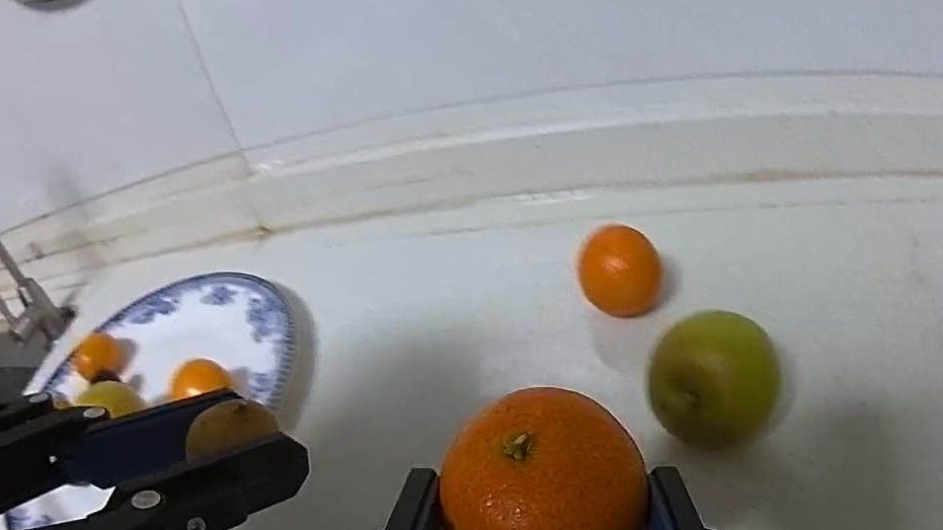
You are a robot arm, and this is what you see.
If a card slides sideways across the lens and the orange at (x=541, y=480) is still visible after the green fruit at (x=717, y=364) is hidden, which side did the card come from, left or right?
right
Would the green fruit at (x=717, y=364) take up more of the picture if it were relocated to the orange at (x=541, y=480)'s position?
yes
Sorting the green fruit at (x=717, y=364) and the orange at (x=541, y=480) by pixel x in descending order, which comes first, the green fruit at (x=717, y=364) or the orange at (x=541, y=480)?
the green fruit
